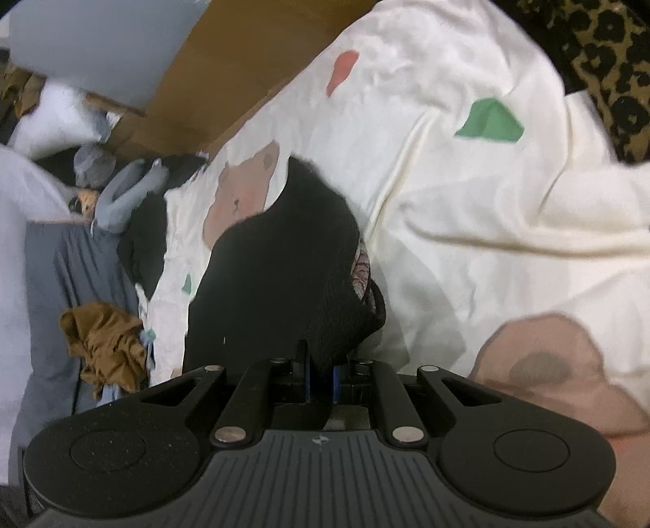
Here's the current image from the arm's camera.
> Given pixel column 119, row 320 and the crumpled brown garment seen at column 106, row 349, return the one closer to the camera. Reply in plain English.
It's the crumpled brown garment seen at column 106, row 349.
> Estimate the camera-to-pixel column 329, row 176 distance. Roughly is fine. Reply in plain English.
Its depth is about 28cm.
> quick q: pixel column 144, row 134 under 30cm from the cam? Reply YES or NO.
NO
